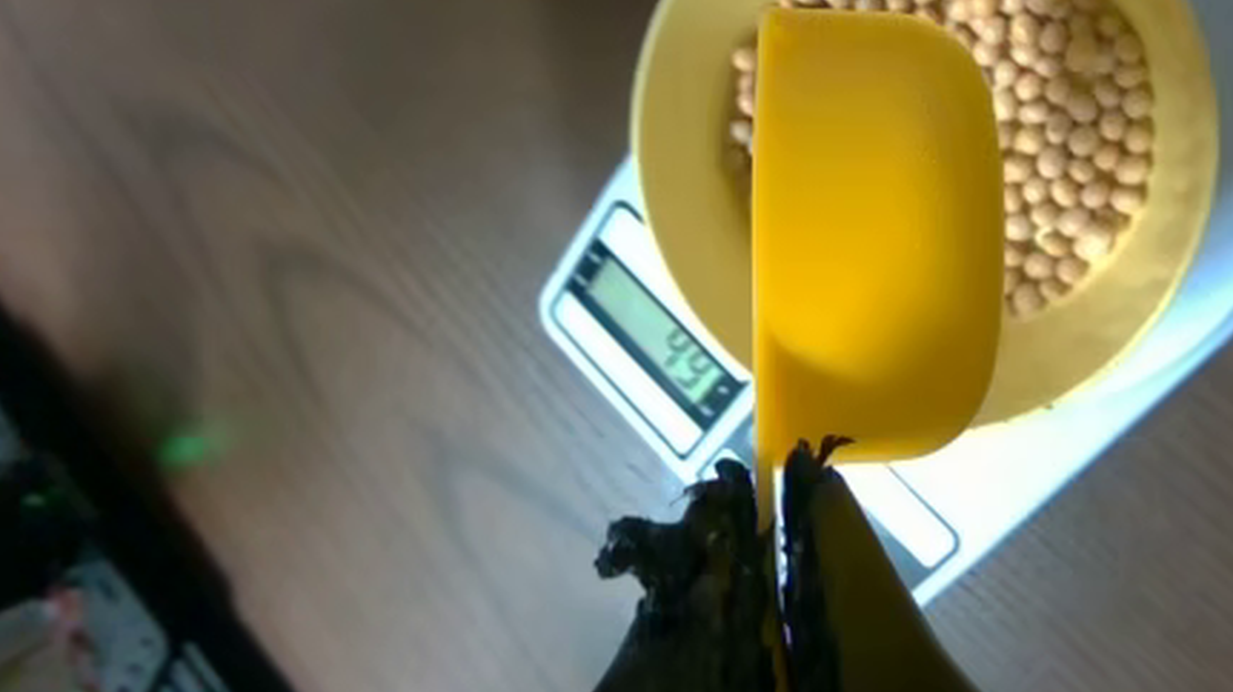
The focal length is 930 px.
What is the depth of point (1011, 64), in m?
0.206
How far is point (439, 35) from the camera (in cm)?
33.7
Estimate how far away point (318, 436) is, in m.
0.392
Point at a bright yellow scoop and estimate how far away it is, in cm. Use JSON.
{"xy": [876, 144], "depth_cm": 11.1}
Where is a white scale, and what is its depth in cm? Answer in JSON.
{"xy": [945, 501], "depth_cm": 25.1}
